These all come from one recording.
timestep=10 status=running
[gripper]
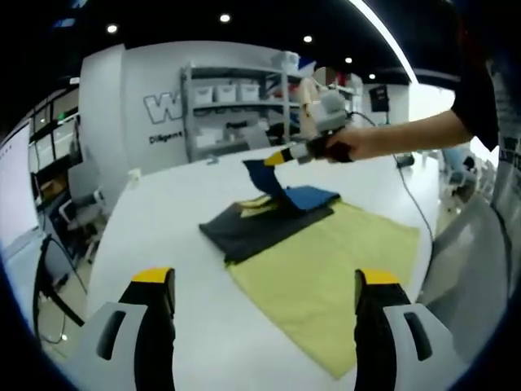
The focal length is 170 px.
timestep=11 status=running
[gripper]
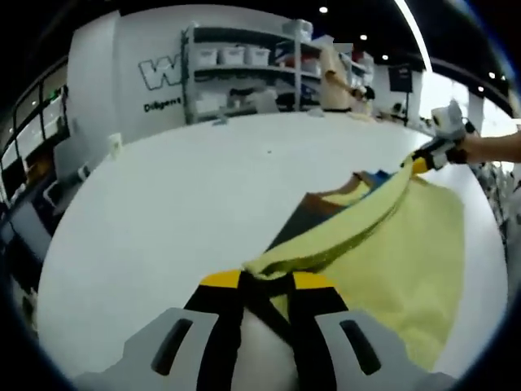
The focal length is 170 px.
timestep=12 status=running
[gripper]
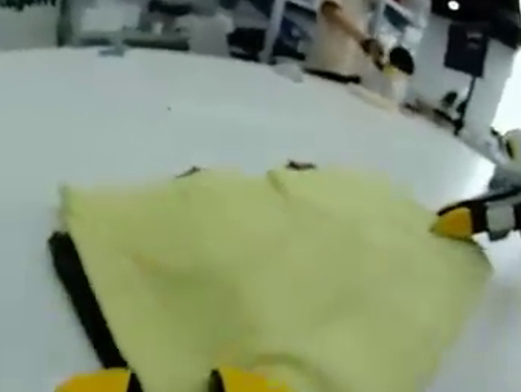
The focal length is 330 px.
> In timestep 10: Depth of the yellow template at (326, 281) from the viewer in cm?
23.4
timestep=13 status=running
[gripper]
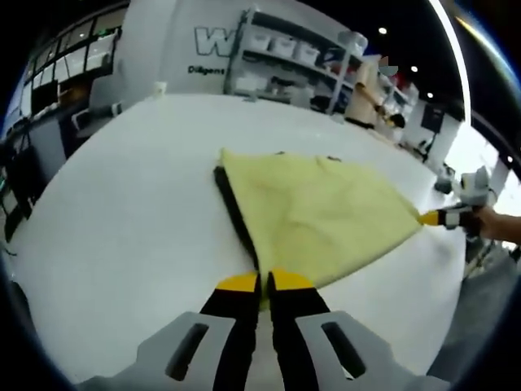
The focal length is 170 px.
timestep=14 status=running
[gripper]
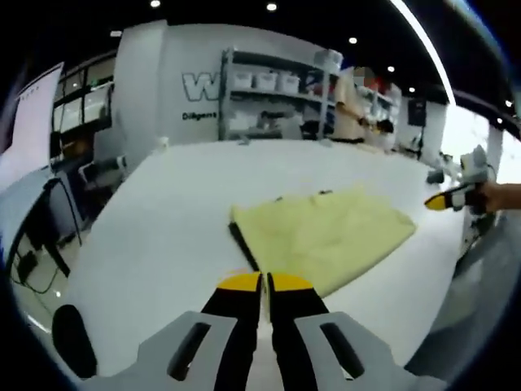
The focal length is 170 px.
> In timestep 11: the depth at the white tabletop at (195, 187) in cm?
24.6
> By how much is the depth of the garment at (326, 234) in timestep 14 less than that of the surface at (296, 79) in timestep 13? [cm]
212.6
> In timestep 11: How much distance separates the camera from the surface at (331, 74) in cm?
112.5
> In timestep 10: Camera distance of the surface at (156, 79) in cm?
180.0
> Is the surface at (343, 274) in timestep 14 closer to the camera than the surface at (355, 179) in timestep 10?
yep
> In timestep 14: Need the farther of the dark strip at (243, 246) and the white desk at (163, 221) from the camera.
white desk
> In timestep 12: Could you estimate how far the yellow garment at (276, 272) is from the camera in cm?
19.0
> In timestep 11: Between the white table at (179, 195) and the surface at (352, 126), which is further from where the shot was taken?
surface at (352, 126)
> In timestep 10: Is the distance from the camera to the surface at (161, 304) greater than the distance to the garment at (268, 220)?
nope
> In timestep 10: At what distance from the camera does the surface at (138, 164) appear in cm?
208.2
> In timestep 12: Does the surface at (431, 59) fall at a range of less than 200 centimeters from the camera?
nope
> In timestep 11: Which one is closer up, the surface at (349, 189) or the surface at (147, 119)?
surface at (349, 189)
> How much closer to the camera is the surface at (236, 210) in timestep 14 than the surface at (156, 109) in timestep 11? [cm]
147.7
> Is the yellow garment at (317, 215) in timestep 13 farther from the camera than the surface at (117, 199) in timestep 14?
nope
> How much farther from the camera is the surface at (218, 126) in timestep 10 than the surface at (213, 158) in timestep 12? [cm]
233.1
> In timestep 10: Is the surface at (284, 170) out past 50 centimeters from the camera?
yep
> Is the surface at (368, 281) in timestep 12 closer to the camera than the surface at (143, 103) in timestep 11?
yep
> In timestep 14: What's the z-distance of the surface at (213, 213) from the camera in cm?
32.6
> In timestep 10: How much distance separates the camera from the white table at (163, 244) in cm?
32.9
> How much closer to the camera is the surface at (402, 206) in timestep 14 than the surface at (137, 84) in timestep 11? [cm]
106.1
